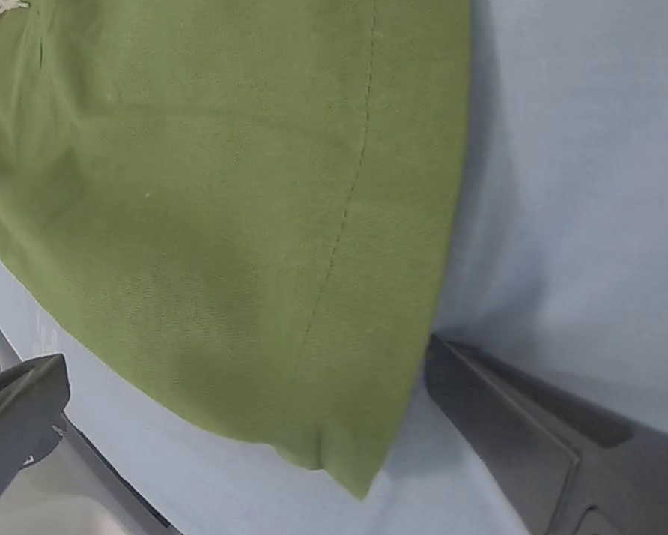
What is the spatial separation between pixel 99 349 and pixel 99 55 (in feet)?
0.390

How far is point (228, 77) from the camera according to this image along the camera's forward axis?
9.4 centimetres

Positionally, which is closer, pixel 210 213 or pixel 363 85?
pixel 363 85

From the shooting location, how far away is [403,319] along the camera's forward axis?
0.083 metres

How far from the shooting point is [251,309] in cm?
9.6

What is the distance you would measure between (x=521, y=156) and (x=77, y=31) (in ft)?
0.601

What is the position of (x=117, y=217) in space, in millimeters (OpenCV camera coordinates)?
(-72, -14, 116)

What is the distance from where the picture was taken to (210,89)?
3.88 inches

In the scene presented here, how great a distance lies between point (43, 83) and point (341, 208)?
0.189 meters

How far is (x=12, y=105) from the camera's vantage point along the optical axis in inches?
6.74

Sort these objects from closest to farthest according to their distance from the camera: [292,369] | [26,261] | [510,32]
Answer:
[510,32] → [292,369] → [26,261]

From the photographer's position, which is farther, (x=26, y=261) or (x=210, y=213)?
(x=26, y=261)

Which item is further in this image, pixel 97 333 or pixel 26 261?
pixel 26 261

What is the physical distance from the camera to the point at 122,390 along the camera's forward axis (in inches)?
6.33

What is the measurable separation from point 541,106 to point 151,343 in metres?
0.107

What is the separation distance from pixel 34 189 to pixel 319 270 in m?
0.142

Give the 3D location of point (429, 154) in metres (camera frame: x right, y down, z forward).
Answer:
(0.019, -0.021, 0.076)

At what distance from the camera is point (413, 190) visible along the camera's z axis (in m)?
0.078

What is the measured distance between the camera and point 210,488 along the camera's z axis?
135mm

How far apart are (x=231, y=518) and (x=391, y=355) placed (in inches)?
3.86

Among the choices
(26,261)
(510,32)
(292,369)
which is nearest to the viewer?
(510,32)

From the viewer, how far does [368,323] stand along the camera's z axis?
8.5 centimetres

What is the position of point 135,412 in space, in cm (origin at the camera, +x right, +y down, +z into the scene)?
(-8.3, 6.8, 15.7)
